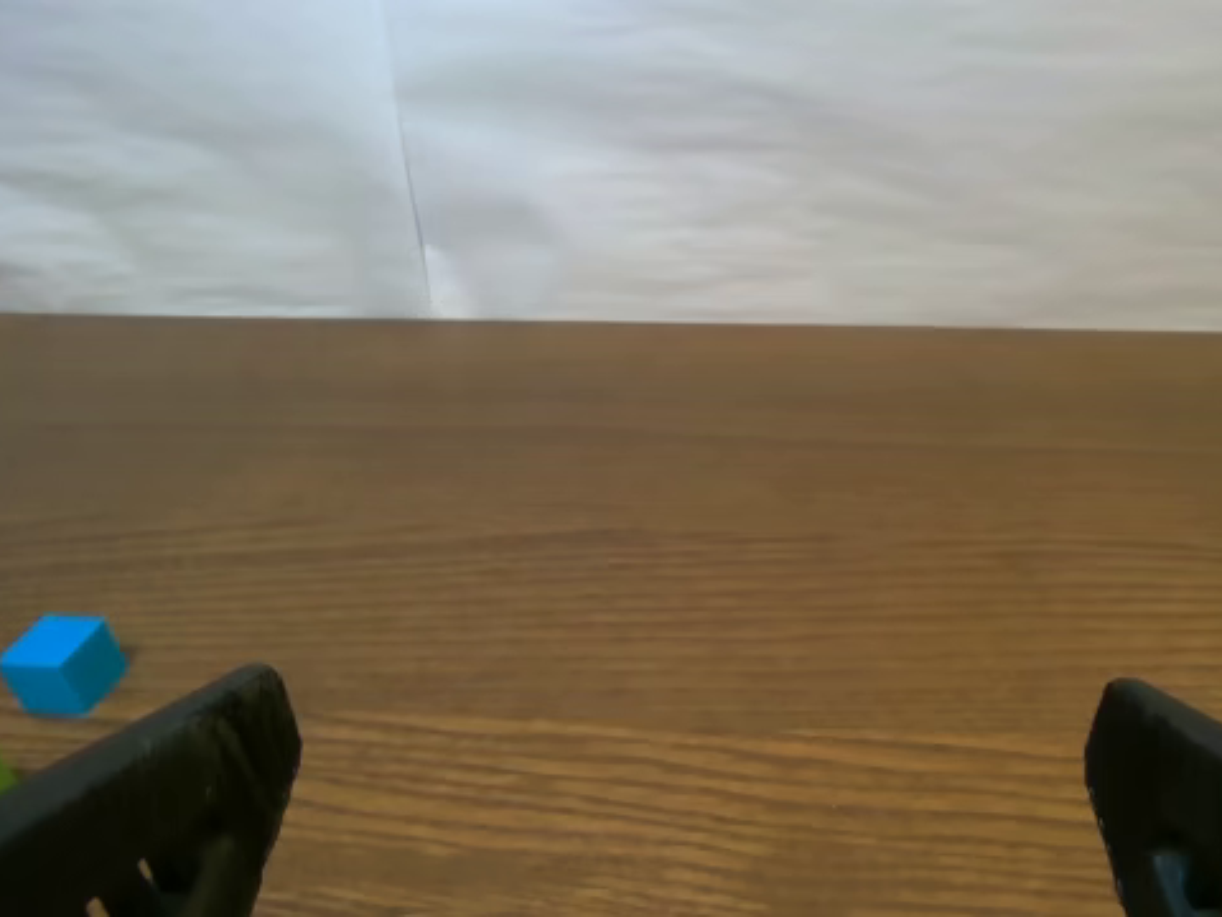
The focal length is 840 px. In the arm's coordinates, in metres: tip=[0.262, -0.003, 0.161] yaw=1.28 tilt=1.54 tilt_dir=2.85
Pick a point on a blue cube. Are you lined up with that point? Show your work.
Blue cube: pixel (62, 661)
Going straight down, the gripper lands: below the picture
Gap right in the picture ≈ -0.240 m
Gap up in the picture ≈ 0.157 m
Picture right, in the arm's axes = (cos(yaw), sin(yaw)) = (cos(1.28), sin(1.28)) = (0.287, 0.958)
Picture up, in the arm's axes = (-sin(yaw), cos(yaw)) = (-0.958, 0.287)
Move = gap right × picture right + gap up × picture up = -0.240 × (0.287, 0.958) + 0.157 × (-0.958, 0.287) = (-0.219, -0.185) m
New position = tip + move = (0.262, -0.003) + (-0.219, -0.185) = (0.043, -0.188) m
Distance to move = √((-0.219)² + (-0.185)²) = 0.287 m
Lined up (within 0.02 m)? 0.287 ≥ 0.02, so no
